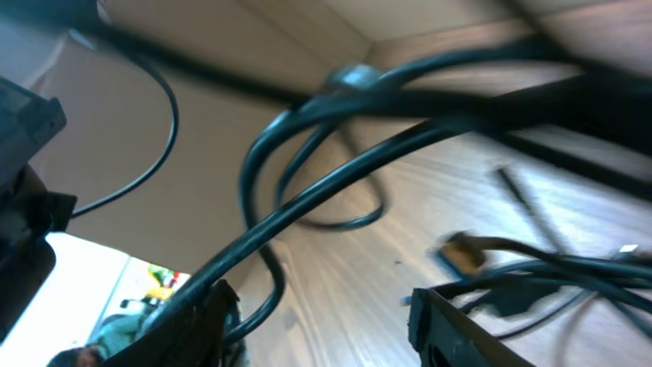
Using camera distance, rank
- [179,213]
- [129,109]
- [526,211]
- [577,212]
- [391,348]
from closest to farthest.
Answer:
[577,212] → [526,211] → [391,348] → [129,109] → [179,213]

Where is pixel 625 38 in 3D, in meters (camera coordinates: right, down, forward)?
(0.311, -0.149, 0.338)

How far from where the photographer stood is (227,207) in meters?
0.866

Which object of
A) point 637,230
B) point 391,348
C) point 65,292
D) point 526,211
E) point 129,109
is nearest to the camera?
point 637,230

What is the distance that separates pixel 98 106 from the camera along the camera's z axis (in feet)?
2.303

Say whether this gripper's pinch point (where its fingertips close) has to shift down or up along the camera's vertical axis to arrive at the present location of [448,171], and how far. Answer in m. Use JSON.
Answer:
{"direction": "up", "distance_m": 0.050}

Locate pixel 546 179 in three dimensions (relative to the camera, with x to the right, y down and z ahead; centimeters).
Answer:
(23.6, -0.3, 34.5)

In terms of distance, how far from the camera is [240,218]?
2.919 feet

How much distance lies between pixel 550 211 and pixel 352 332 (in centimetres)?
31.3

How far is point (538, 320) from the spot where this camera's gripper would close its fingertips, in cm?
29.8

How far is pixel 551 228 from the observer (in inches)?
12.65

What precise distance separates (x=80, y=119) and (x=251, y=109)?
361 mm

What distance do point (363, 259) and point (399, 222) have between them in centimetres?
9.0

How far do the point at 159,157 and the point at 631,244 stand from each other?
2.687 ft

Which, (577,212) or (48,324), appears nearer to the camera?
(577,212)

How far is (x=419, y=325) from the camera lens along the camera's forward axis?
91 millimetres

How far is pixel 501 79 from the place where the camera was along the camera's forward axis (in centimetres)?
45.1

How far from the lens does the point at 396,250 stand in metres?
0.485

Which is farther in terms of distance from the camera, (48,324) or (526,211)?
(48,324)

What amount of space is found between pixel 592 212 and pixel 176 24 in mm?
787

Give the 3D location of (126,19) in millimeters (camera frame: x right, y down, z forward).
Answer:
(-407, -338, 679)

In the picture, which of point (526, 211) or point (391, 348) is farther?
point (391, 348)

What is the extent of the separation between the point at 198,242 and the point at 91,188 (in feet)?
0.904

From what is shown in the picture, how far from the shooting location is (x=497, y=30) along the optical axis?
1.628ft

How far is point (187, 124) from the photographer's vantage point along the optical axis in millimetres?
770

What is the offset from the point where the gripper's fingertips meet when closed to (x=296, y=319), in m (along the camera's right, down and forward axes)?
(-0.049, 0.226, 0.535)

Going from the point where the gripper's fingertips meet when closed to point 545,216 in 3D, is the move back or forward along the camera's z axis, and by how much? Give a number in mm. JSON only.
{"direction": "forward", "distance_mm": 236}
